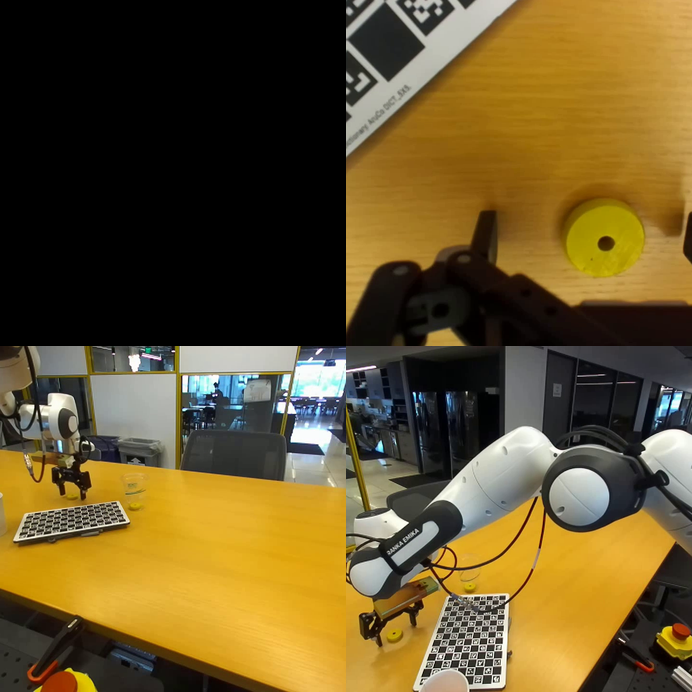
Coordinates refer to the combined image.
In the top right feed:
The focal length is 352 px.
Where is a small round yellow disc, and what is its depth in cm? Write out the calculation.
Pixel: (589, 242)
Edges: (563, 237), (644, 237)
Apparent size = 644 - 563 = 81 px
True size ≈ 3.6 cm
Distance from the camera = focal length × true size / apparent size = 352 × 3.6 / 81 = 15.6 cm
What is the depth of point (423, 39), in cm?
13.1
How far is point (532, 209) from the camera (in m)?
0.162
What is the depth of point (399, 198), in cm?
15.8
